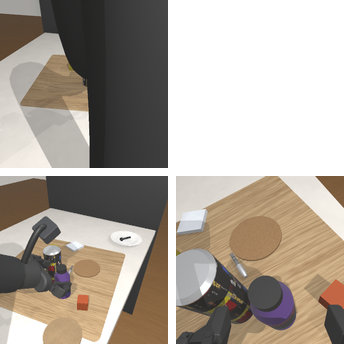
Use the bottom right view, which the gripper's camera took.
(1) Along the viewing direction, how far away is the point at (197, 194) in inches? Tell me briefly.
Solution: It's roughly 16.6 inches from the lens.
(2) Say which is more distant from the camera: the coaster seen at (255, 238) or the tile seen at (192, 222). Tell me briefly.
Solution: Probably the tile.
(3) Quick one: the block seen at (337, 295) or the plug seen at (239, 266), which is farther out from the camera? Tell me briefly.
Solution: The plug, I'd say.
(4) Can you tell how far the can seen at (204, 286) is from the camera in inches? Tell me briefly.
Solution: Around 5.0 inches.
(5) So how far away from us is the point at (232, 217) in this picture in inches? Tell me briefly.
Solution: Around 13.8 inches.
